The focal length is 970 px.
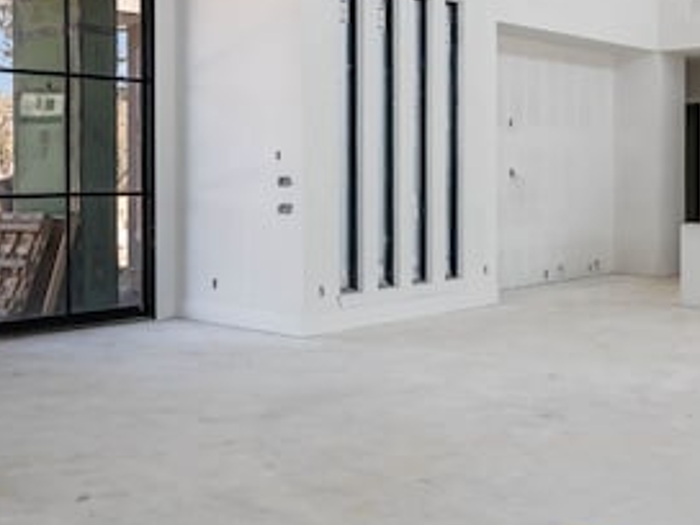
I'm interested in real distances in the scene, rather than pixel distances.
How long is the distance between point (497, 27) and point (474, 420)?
618cm

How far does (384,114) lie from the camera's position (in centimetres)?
888

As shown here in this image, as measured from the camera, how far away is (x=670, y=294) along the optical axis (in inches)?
428

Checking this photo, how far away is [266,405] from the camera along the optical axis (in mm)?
5690

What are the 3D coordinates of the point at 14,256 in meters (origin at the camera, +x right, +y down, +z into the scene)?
(-2.78, -0.06, 8.04)

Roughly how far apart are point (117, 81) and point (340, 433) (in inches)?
186

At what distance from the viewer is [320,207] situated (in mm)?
8135

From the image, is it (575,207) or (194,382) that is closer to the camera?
(194,382)

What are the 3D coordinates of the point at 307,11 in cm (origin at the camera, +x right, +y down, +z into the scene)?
(-35, -209, 793)

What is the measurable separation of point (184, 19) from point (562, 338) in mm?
4423

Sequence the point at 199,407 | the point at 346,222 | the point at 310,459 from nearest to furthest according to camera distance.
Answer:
the point at 310,459
the point at 199,407
the point at 346,222

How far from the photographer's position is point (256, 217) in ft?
27.4

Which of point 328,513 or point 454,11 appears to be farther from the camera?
point 454,11

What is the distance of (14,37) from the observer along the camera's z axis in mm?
7784

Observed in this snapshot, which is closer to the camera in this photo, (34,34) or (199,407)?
(199,407)

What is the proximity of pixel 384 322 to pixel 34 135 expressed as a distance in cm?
342

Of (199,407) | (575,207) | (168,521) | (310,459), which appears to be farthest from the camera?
(575,207)

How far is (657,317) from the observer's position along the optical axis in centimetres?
908

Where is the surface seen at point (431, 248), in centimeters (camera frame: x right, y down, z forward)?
(78, -15, 934)

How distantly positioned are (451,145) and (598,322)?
7.29 ft

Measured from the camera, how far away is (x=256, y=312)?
840cm

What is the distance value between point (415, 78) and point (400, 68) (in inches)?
11.8

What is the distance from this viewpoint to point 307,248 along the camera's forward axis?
8.07m
